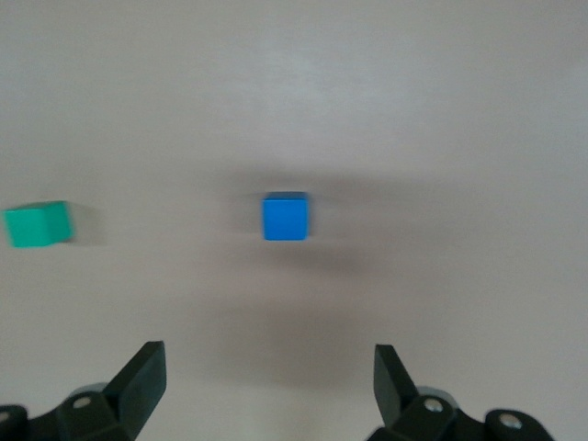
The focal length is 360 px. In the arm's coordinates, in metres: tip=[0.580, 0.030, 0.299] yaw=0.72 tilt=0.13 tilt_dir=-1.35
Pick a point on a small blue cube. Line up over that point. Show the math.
Small blue cube: pixel (285, 209)
Where the gripper would land: (298, 223)
Offset right in the picture ≈ -0.015 m
Offset up in the picture ≈ 0.017 m
Picture right, in the arm's axes = (cos(yaw), sin(yaw)) = (cos(0.72), sin(0.72)) = (0.752, 0.659)
Picture up, in the arm's axes = (-sin(yaw), cos(yaw)) = (-0.659, 0.752)
Move = offset right × picture right + offset up × picture up = -0.015 × (0.752, 0.659) + 0.017 × (-0.659, 0.752) = (-0.022, 0.003) m
Target = tip + move = (0.580, 0.030) + (-0.022, 0.003) = (0.558, 0.033) m
Distance to move = √((-0.022)² + 0.003²) = 0.022 m
Already lined up (within 0.02 m)? 0.022 ≥ 0.02, so no
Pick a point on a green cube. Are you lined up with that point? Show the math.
Green cube: pixel (41, 224)
Where the gripper would land: (298, 223)
Offset right in the picture ≈ -0.312 m
Offset up in the picture ≈ -0.003 m
Picture right, in the arm's axes = (cos(yaw), sin(yaw)) = (cos(0.72), sin(0.72)) = (0.752, 0.659)
Picture up, in the arm's axes = (-sin(yaw), cos(yaw)) = (-0.659, 0.752)
Move = offset right × picture right + offset up × picture up = -0.312 × (0.752, 0.659) + (-0.003) × (-0.659, 0.752) = (-0.233, -0.208) m
Target = tip + move = (0.580, 0.030) + (-0.233, -0.208) = (0.347, -0.178) m
Distance to move = √((-0.233)² + (-0.208)²) = 0.312 m
Lined up (within 0.02 m)? 0.312 ≥ 0.02, so no
